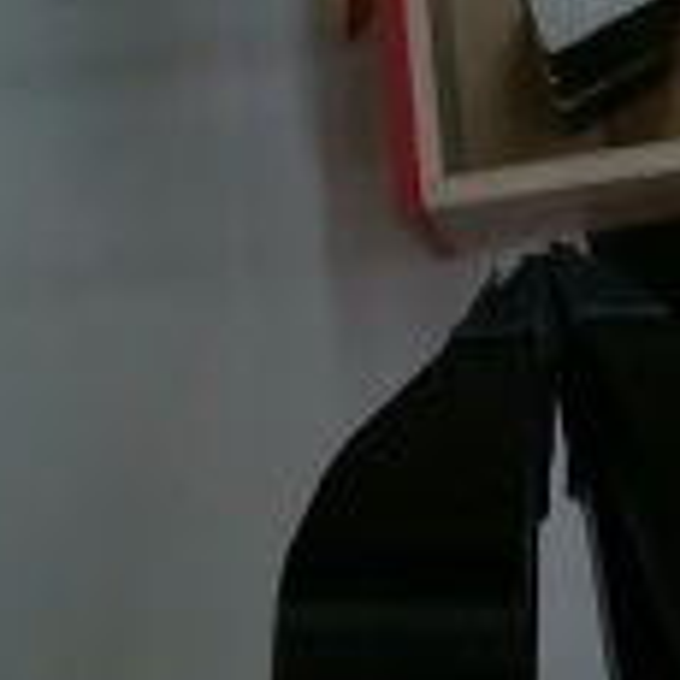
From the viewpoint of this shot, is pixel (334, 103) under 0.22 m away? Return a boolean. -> false
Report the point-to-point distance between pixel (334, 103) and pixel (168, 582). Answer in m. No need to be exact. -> about 0.12 m
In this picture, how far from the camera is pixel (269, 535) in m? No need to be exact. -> about 0.31 m
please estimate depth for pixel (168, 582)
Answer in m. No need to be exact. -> about 0.31 m
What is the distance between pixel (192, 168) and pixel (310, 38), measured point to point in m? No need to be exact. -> about 0.05 m
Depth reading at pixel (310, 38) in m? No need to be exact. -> about 0.30 m
